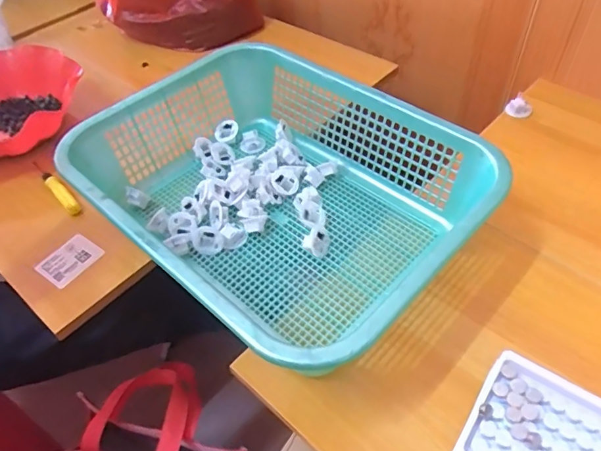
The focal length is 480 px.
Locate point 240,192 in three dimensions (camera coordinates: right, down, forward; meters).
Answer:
(-0.068, -0.038, 0.543)

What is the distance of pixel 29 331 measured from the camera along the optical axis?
2.073ft

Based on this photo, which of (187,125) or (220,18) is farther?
(220,18)

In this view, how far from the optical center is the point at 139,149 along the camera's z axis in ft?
1.88

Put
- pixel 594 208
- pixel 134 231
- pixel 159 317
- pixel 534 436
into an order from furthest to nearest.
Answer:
1. pixel 159 317
2. pixel 594 208
3. pixel 134 231
4. pixel 534 436

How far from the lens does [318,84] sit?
56.5cm

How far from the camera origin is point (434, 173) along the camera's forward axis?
0.51 meters

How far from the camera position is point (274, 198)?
0.55 meters

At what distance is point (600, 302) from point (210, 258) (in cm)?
38.5

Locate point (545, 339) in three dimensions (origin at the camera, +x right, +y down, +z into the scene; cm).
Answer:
(22.1, 10.3, 42.9)

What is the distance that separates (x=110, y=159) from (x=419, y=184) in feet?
1.16

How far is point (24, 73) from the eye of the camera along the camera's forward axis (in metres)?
0.78

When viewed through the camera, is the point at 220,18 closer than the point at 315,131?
No

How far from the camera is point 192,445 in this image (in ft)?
1.91

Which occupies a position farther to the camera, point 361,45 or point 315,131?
point 361,45

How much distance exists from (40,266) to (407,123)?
423 millimetres

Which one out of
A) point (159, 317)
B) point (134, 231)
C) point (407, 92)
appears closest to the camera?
point (134, 231)

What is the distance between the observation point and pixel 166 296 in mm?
764

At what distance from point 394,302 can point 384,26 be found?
63.2 cm

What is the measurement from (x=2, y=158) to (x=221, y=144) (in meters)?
0.29

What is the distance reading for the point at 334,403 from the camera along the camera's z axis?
15.93 inches

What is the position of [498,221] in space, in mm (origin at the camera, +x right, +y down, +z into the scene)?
(220, -4, 529)

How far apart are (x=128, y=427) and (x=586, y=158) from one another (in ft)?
2.16
